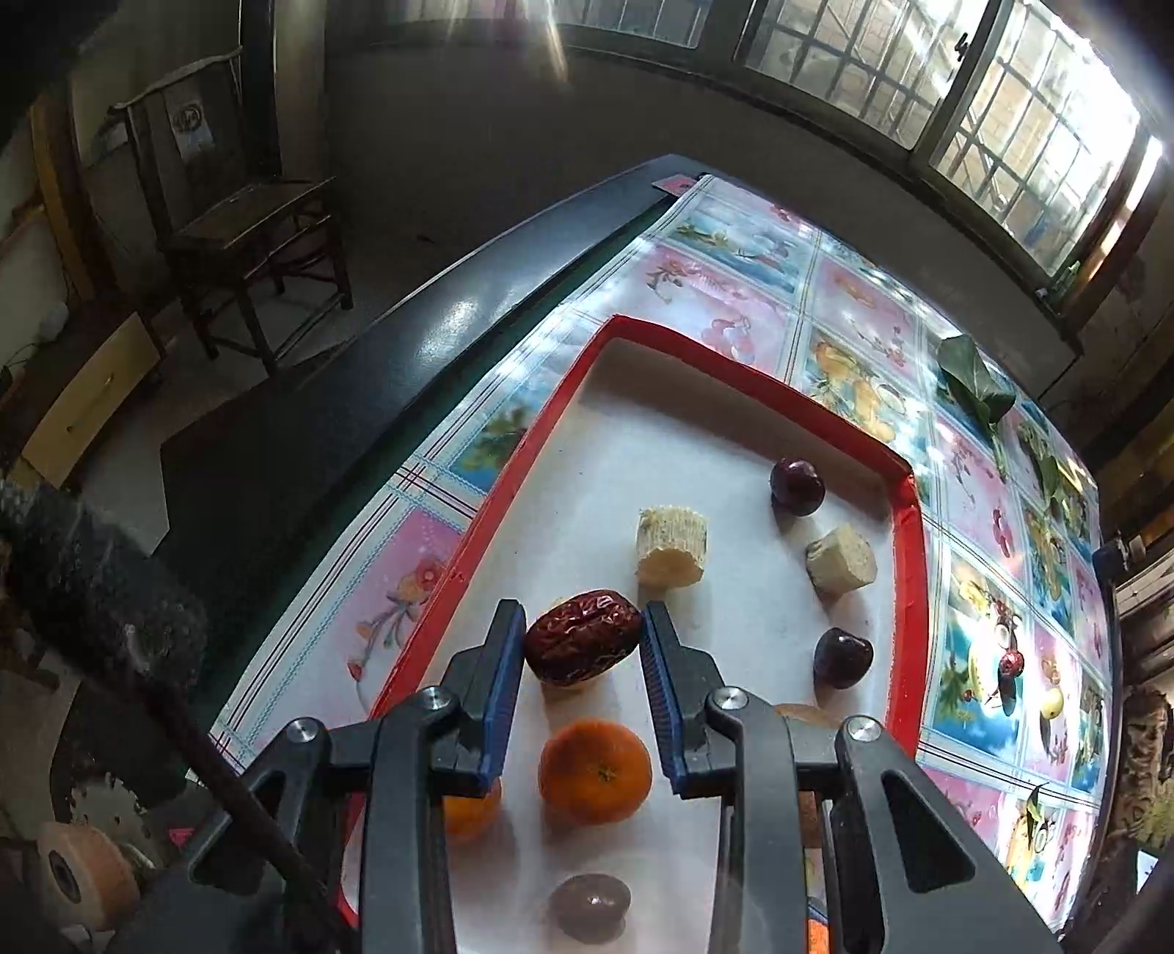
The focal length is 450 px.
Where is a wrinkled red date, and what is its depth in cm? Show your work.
Position in the image: (584, 638)
Opposite edges: (530, 667), (636, 606)
Apparent size = sqrt((636 - 530)^2 + (667 - 606)^2) = 122 px
Actual size: about 3.1 cm
Depth = focal length * actual size / apparent size = 450 * 3.1 / 122 = 11.4 cm
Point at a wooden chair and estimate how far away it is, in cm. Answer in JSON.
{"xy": [241, 221], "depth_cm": 73.4}
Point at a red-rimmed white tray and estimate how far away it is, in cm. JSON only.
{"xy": [910, 587], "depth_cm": 18.6}
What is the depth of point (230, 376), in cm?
103.0
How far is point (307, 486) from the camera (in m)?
0.171
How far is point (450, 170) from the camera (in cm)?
117.8
